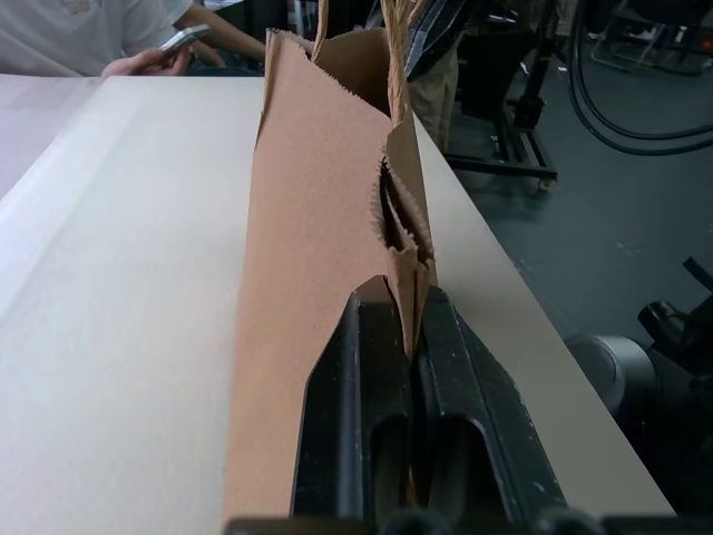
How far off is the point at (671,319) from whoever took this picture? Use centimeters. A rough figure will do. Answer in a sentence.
From where the picture was taken, the point at (671,319) is about 43 centimeters away.
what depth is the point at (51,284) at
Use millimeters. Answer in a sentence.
The distance from the camera to the point at (51,284) is 269 millimeters.
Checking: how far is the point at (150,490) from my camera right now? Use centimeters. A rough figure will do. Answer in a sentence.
The estimated depth of the point at (150,490) from the camera is 18 centimeters.
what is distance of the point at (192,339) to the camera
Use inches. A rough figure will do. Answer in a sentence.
Along the camera's viewing axis, the point at (192,339) is 10 inches out.
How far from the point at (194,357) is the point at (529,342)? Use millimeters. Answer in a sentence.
The point at (529,342) and the point at (194,357) sit about 186 millimeters from each other.
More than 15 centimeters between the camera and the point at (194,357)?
Yes.
